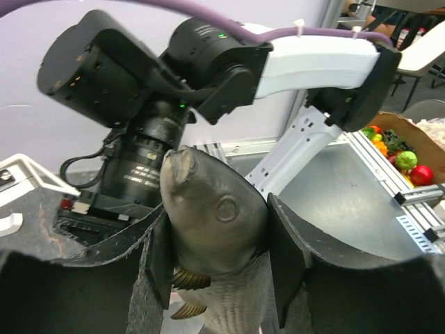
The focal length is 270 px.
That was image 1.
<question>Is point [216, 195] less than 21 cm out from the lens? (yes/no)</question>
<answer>yes</answer>
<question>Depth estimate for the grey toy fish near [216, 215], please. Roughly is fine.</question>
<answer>~11 cm</answer>
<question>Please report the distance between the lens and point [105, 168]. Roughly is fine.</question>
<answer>~22 cm</answer>
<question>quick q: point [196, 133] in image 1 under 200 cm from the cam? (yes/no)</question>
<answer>yes</answer>
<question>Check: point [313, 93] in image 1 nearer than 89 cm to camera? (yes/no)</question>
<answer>yes</answer>
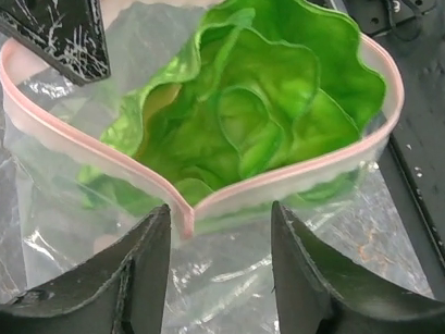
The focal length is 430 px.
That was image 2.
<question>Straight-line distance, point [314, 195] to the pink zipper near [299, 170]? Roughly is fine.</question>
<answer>~2 cm</answer>
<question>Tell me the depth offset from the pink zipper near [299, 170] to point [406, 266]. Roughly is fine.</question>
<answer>~19 cm</answer>
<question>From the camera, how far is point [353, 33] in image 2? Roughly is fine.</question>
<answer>~19 cm</answer>
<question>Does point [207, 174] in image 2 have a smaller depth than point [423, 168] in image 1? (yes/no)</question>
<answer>yes</answer>
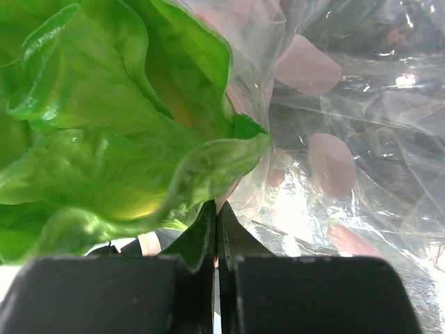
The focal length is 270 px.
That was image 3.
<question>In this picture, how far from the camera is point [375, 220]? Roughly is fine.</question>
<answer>~13 cm</answer>
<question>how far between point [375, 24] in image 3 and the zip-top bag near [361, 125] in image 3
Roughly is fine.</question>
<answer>~4 cm</answer>
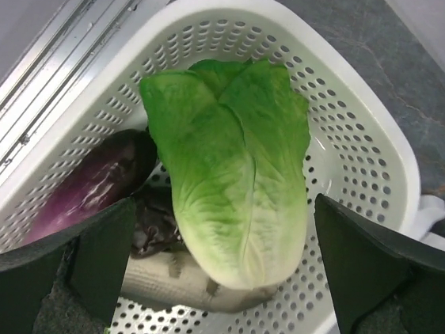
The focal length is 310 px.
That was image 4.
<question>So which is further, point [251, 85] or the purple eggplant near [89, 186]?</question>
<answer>the purple eggplant near [89, 186]</answer>
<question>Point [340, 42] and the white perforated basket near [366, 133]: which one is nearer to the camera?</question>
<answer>the white perforated basket near [366, 133]</answer>
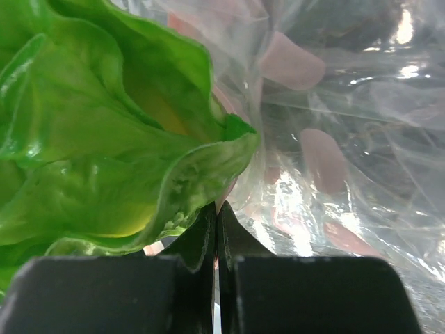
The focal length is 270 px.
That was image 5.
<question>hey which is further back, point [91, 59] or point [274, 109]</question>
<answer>point [274, 109]</answer>
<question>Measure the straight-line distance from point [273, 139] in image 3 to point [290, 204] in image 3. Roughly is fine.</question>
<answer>~5 cm</answer>
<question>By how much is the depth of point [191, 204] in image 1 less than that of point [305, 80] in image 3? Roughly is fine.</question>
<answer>3 cm</answer>
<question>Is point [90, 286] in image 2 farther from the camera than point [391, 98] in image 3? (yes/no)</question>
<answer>no</answer>
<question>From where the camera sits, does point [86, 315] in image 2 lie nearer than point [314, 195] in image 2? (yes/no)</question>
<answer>yes</answer>
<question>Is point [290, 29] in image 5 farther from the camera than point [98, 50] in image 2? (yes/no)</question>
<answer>no</answer>
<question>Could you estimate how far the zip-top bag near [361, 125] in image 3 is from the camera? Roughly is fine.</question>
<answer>~12 cm</answer>
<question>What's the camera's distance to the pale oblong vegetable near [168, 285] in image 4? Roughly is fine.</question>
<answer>~26 cm</answer>
